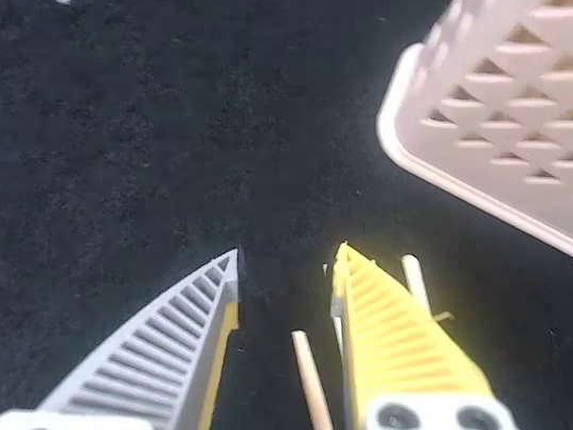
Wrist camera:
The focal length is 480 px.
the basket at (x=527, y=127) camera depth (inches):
6.7
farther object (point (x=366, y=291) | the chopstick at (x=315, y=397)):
chopstick at (x=315, y=397)
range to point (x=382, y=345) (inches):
3.8
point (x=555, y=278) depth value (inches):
8.4
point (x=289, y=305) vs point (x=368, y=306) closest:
point (x=368, y=306)
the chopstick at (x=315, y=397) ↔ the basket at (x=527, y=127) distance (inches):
4.8
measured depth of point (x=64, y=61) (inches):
7.4
